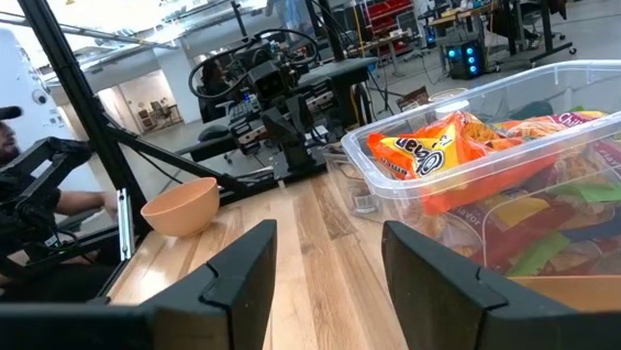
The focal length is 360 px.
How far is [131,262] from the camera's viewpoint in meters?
0.640

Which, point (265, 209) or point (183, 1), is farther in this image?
point (183, 1)

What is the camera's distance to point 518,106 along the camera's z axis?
39.5cm

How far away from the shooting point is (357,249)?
459 mm

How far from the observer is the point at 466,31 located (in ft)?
15.808

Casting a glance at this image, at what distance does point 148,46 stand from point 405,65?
138.48 inches

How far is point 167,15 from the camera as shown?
4.578 metres

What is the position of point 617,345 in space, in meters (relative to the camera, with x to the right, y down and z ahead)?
(0.032, 0.018, 0.038)

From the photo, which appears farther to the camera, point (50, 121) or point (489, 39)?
point (489, 39)

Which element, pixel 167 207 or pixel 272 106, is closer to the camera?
pixel 272 106

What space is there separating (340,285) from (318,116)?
309 mm

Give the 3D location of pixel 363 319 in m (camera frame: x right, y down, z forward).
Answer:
(0.051, 0.139, 0.345)

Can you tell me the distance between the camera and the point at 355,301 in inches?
14.65

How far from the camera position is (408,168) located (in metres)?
0.304

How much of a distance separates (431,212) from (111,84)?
5329 millimetres

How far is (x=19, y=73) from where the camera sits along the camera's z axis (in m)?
3.461

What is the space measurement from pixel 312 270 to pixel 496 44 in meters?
5.837
